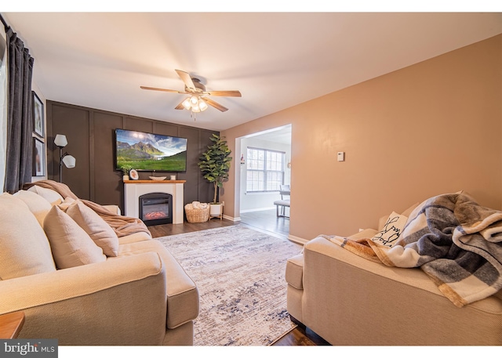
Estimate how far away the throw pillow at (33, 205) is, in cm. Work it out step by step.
Edge pixels: (14, 193), (43, 226)
True size: about 28.0 cm
Size in the image = sqrt((43 - 14)^2 + (226 - 193)^2) = 44 px
Focal length: about 190 px
Distance = focal length * true size / size in the image = 190 * 28.0 / 44 = 120.9 cm
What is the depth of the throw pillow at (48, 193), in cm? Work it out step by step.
Edge pixels: (33, 186), (61, 202)
True size: about 30.4 cm
Size in the image = sqrt((61 - 33)^2 + (202 - 186)^2) = 32 px
Distance = focal length * true size / size in the image = 190 * 30.4 / 32 = 180.5 cm
